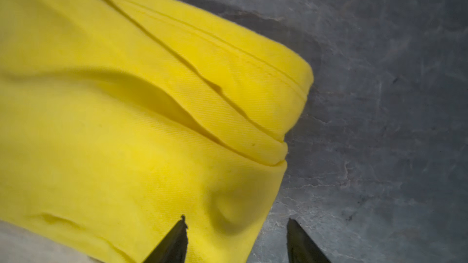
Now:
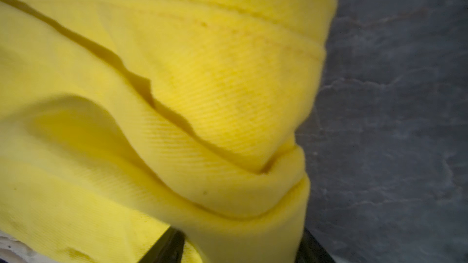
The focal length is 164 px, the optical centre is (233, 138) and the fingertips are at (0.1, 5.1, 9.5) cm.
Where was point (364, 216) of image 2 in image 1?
[307, 193]
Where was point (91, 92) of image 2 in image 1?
[156, 79]
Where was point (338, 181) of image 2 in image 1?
[297, 171]
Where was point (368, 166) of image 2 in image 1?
[313, 164]
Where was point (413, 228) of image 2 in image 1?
[329, 201]
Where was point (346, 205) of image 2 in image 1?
[299, 186]
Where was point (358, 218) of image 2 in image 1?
[304, 194]
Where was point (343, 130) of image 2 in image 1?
[304, 141]
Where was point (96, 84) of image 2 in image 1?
[168, 76]
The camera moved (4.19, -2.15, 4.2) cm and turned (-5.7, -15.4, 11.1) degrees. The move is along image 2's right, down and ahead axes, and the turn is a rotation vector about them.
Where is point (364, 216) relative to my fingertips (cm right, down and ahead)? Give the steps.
Same point in image 1: (307, 193)
Lens distortion: small
Corrected for the turn = (307, 193) rotated by (5.7, 15.4, -11.1) degrees = (376, 162)
Disparity in y = 162 − 216 = -54 px
Pixels from centre = 162 − 138 = 24 px
Depth = (focal length × move down − pixels from centre × move ahead) ÷ disparity = (164 × (-2.15) − 24 × 4.2) ÷ (-54) = (-352.6 − 100.8) ÷ (-54) = -453.4 ÷ (-54) = 8.4 cm
Right of the camera ≈ 6.7 cm
Down from the camera ≈ 3.7 cm
From the fingertips = (right, down, depth) − fingertips = (6.7, 3.7, 8.4) − (0.1, 5.1, 9.5) = (6.6, -1.4, -1.1) cm
Is that point where the fingertips would close? no
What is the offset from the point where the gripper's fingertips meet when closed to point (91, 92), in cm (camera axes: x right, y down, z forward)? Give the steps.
Same point in image 1: (156, 79)
Lens distortion: small
Corrected for the turn = (156, 79) rotated by (5.7, 15.4, -11.1) degrees = (192, 78)
Disparity in x = 192 − 91 = 101 px
Pixels from centre = 192 − 233 = -41 px
Depth = (focal length × move right − pixels from centre × move ahead) ÷ disparity = (164 × 4.19 − (-41) × 4.2) ÷ 101 = (687.16 − (-172.2)) ÷ 101 = 859.36 ÷ 101 = 8.5 cm
Right of the camera ≈ -7.4 cm
Down from the camera ≈ -2.2 cm
From the fingertips = (right, down, depth) − fingertips = (-7.4, -2.2, 8.5) − (0.1, 5.1, 9.5) = (-7.5, -7.3, -1.0) cm
Is that point where the fingertips would close? no
